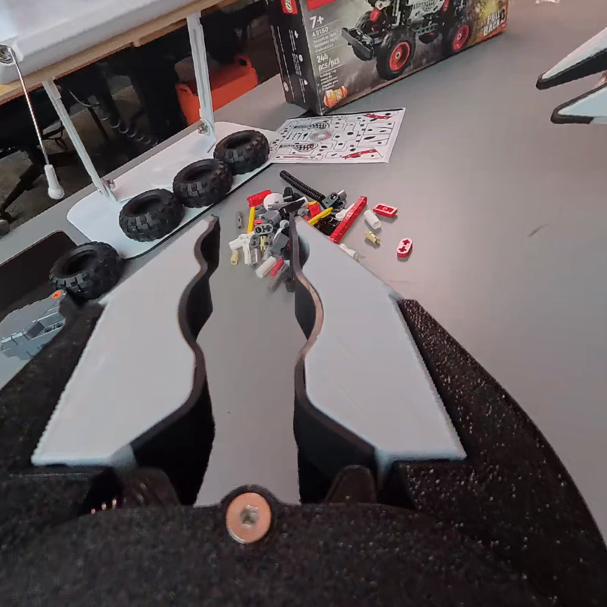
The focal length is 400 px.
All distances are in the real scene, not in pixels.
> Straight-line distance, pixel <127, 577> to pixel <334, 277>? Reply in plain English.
Close to 2.9 inches.
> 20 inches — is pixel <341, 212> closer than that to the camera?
Yes
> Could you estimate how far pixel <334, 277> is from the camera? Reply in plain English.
The camera is 4.1 inches from pixel <334, 277>.
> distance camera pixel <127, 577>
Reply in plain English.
That's 1.9 inches.
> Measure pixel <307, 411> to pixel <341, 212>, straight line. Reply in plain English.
I get 9.5 inches.
